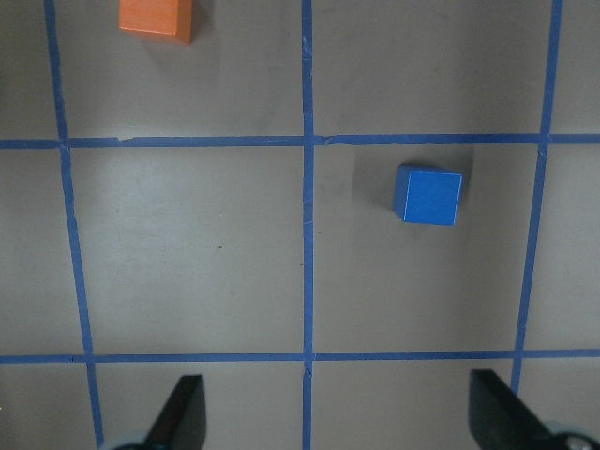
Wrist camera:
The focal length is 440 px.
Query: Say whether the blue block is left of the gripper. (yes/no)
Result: no
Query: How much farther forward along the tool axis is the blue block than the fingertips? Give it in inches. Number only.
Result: 9.8
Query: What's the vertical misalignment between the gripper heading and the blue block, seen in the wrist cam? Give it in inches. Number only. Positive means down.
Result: -2.4
